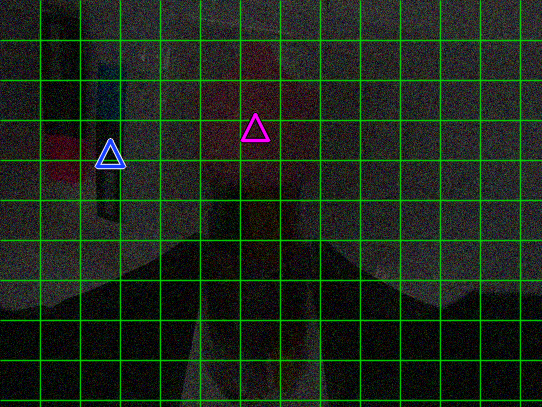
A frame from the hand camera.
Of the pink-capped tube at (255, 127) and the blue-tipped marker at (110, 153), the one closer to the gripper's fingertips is the pink-capped tube.
